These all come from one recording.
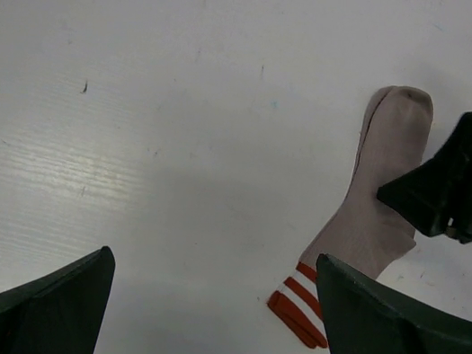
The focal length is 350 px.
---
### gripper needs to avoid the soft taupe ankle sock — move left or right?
left

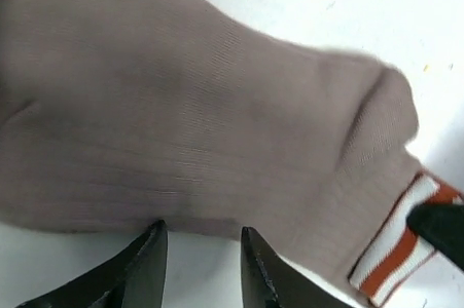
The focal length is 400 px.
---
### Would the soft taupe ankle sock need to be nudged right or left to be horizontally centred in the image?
right

